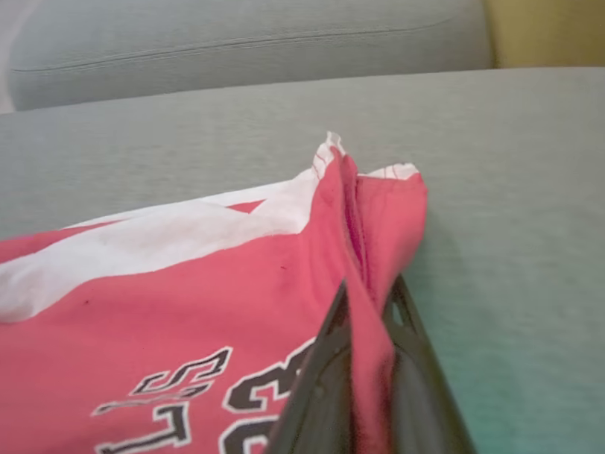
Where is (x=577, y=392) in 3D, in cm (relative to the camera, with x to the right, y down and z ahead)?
(10.3, 6.2, 11.9)

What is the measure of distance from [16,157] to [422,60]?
0.355 m

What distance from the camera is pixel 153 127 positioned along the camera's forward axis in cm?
27.0

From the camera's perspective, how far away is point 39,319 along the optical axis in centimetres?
15.2

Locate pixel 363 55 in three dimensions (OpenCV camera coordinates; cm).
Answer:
(6.4, -17.7, 38.6)

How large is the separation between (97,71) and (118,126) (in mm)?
204

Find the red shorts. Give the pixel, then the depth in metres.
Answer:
(115,290), 0.149 metres

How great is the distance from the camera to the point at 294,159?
22.3 centimetres

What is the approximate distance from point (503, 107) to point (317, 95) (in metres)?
0.126

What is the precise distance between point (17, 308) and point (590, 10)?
44.3 centimetres

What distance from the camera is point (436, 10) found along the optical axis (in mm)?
382

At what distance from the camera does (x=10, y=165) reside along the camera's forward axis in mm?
269

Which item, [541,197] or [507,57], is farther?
[507,57]

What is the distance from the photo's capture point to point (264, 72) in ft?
1.338

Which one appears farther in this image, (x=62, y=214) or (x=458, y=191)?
(x=62, y=214)

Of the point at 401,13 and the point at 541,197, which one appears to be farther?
the point at 401,13

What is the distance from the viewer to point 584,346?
127mm

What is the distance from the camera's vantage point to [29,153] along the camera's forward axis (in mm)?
275
